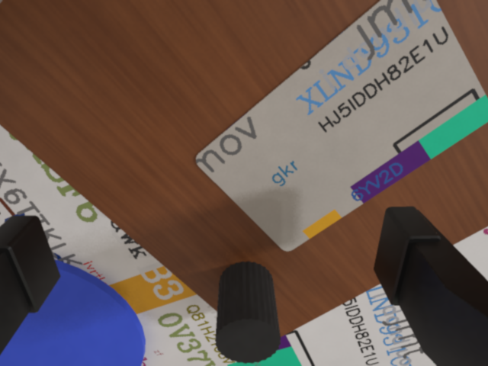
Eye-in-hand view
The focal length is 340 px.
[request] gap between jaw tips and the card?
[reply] 6 centimetres
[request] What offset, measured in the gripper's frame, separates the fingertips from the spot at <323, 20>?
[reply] Right by 3 centimetres, up by 6 centimetres, forward by 3 centimetres
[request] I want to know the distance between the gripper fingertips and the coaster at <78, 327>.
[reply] 9 centimetres
